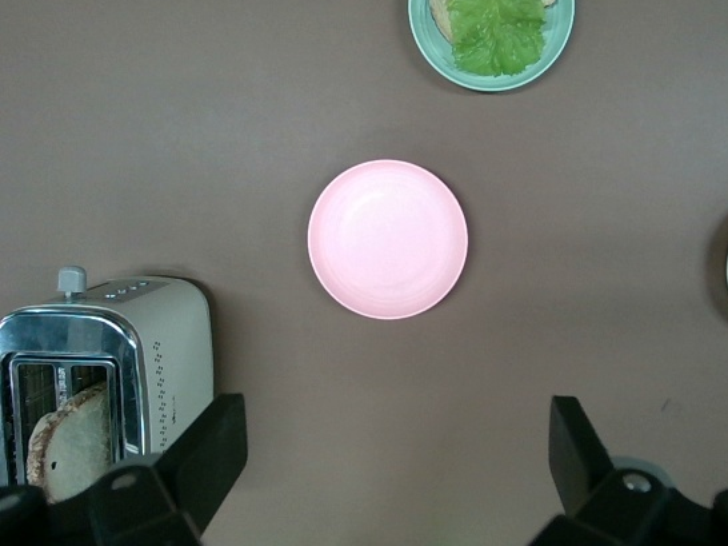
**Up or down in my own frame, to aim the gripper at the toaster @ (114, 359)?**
down

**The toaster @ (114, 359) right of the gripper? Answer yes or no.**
no

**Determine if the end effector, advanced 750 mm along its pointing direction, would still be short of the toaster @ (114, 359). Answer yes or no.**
no

